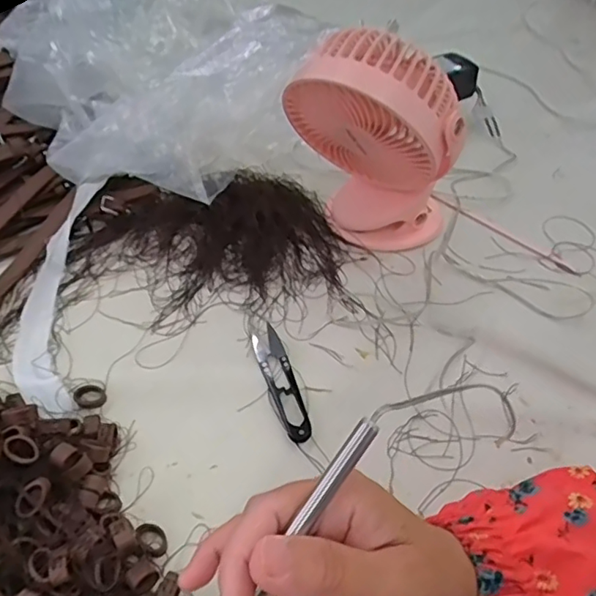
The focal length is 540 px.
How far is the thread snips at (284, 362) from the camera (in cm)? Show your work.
Edge pixels: (266, 324), (308, 439)
Physical size ≈ 9.4 cm
Size in the image = √((308 - 266)² + (439 - 324)²) = 122 px
Distance from the camera = focal length × physical size / size in the image = 540 × 9.4 / 122 = 41.6 cm
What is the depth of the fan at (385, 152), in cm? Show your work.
Edge pixels: (372, 28), (372, 249)
Physical size ≈ 18.9 cm
Size in the image = 249 - 28 = 221 px
Distance from the camera = focal length × physical size / size in the image = 540 × 18.9 / 221 = 46.2 cm
